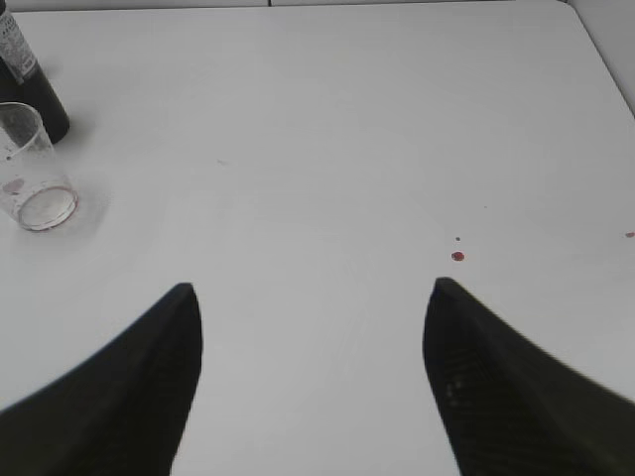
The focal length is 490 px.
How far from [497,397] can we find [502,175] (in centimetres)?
38.9

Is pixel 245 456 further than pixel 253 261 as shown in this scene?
No

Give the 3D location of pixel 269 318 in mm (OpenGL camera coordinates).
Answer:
(-38, -74, -363)

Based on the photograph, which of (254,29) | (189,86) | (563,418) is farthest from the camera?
(254,29)

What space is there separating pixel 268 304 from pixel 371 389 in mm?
98

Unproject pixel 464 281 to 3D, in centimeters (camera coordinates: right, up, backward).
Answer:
(11.2, -4.7, -37.6)

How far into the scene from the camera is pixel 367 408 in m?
0.320

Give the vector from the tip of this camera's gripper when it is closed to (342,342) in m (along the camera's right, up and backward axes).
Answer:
(0.018, -0.062, -0.228)

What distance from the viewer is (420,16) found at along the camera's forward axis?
0.607 m

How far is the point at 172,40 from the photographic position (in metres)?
0.597

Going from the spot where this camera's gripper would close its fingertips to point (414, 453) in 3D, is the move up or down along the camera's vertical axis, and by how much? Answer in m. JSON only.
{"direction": "down", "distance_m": 0.119}

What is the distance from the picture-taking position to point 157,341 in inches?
3.46

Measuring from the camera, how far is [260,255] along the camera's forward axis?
39.8 cm

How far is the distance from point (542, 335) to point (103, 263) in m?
0.340

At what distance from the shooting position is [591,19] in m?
0.570

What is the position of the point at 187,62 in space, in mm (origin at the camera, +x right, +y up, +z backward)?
(-154, 182, -567)

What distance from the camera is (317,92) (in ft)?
1.723

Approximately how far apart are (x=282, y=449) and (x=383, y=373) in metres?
0.082

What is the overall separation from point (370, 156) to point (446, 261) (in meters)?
0.132

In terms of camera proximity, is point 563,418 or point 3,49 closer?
point 563,418

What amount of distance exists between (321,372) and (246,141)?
246 millimetres

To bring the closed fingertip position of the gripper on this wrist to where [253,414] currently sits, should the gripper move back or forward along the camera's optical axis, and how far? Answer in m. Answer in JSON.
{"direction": "forward", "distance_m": 0.200}

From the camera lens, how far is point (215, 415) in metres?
0.321

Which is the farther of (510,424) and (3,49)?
(3,49)

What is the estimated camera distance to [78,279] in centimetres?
39.0

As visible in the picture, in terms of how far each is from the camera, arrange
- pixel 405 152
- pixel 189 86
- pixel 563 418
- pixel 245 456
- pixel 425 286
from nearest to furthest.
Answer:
pixel 563 418 < pixel 245 456 < pixel 425 286 < pixel 405 152 < pixel 189 86

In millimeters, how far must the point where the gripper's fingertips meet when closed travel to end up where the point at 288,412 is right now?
224
